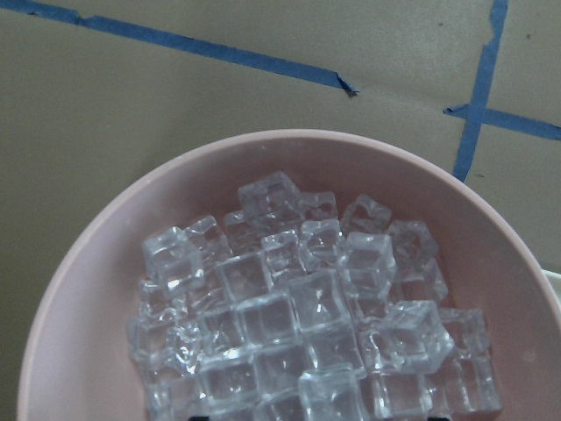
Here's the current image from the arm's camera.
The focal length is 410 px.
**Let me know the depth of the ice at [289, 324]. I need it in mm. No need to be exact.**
181 mm.

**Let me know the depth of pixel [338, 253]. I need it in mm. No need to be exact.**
186 mm.

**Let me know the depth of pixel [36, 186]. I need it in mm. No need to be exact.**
263 mm.

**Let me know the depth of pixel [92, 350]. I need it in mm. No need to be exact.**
179 mm.

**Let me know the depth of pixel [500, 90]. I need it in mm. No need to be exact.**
255 mm.

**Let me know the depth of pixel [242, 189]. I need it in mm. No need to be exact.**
190 mm.

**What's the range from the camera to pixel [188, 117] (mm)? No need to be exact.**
263 mm.

